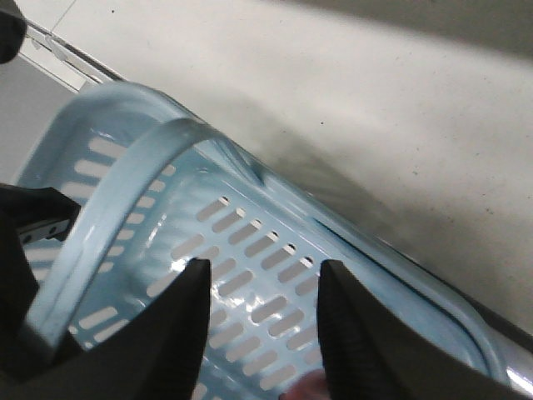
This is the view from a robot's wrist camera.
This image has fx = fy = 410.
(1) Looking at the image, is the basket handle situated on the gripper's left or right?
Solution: Left, I think.
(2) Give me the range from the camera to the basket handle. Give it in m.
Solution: Depth: 0.104 m.
